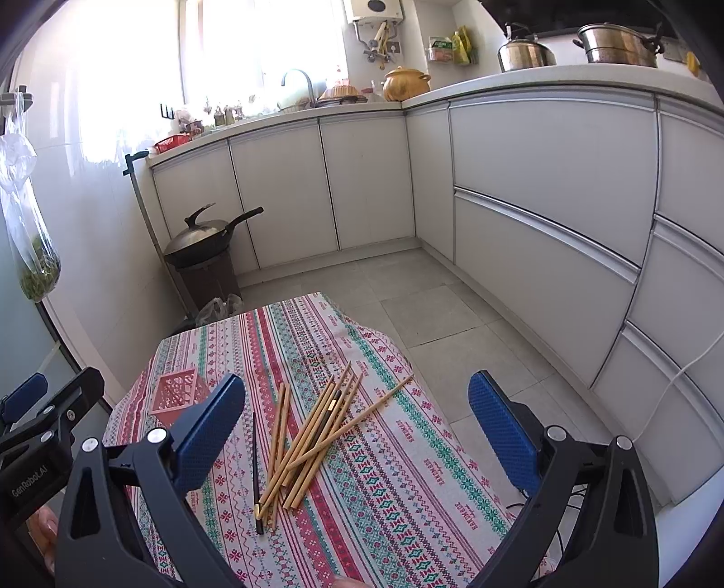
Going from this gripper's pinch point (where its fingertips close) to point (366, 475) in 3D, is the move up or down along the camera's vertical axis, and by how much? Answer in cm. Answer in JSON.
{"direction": "down", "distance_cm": 17.5}

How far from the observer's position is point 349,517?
24.2 centimetres

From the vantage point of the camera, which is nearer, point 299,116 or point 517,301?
point 517,301

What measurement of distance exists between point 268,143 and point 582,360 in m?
1.34

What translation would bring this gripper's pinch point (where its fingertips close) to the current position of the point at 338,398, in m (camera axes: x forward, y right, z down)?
(0.267, -0.030, 0.111)

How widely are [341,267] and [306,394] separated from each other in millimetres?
1013

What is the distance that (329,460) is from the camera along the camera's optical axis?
0.31 m

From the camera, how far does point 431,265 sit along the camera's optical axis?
50.92 inches

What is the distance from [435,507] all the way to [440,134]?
1069 millimetres

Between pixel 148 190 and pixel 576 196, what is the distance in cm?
148.9

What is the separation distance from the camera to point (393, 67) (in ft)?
4.36

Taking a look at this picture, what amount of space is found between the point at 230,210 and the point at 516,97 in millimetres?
1163

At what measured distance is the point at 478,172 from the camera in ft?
2.44

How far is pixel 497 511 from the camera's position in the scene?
0.21 meters

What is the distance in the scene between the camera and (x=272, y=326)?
0.57m

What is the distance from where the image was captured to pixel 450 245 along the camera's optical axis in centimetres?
106.9

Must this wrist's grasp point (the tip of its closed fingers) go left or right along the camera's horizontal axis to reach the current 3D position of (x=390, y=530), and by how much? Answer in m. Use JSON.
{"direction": "right", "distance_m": 0.034}

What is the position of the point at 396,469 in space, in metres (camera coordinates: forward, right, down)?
(0.290, 0.047, 0.205)

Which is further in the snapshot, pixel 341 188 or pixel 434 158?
pixel 341 188

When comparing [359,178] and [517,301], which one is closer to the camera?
[517,301]

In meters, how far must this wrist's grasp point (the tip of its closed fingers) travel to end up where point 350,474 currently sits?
0.24

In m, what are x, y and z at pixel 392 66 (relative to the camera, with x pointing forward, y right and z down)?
(1.327, 0.228, -1.507)

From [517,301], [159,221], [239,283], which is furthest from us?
[239,283]

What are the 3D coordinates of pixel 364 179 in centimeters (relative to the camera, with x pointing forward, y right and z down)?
(119.7, 2.9, -54.8)

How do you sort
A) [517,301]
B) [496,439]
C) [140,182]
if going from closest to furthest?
[496,439]
[517,301]
[140,182]

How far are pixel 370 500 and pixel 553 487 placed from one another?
11.24 inches

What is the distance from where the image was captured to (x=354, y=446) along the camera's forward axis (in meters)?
0.33
